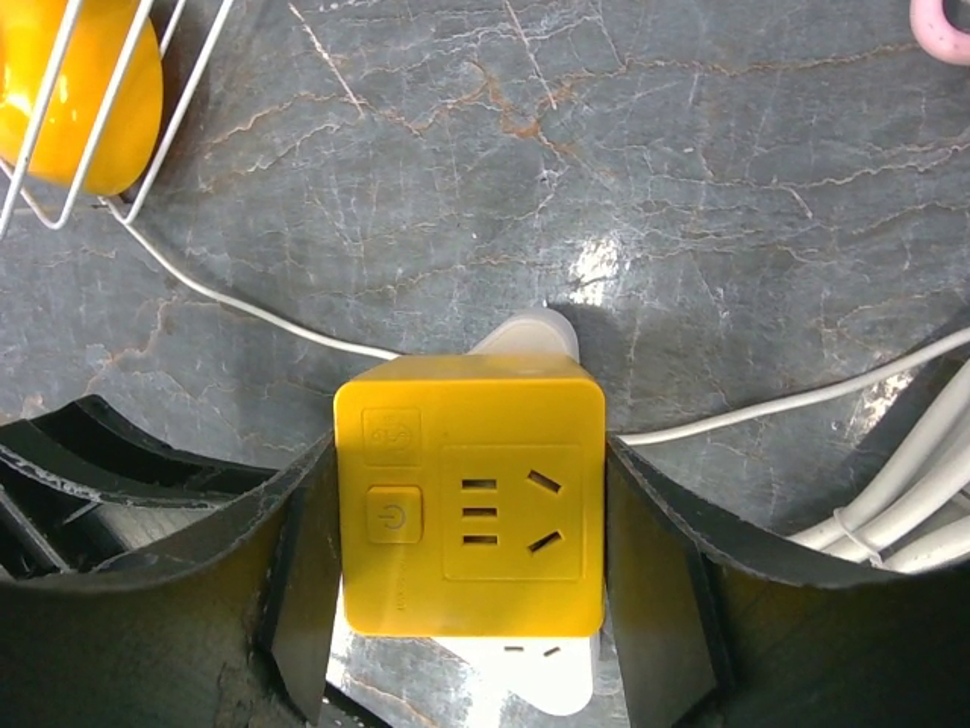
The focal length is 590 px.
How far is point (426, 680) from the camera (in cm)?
29.0
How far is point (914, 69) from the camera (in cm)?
17.1
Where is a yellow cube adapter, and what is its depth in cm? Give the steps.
Pixel: (470, 455)
Endpoints: (340, 495), (602, 495)
Apparent size = 602 - 340 = 262 px
True size ≈ 5.7 cm
Depth = focal length * true size / apparent size = 590 * 5.7 / 262 = 12.8 cm
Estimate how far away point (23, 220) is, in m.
0.393
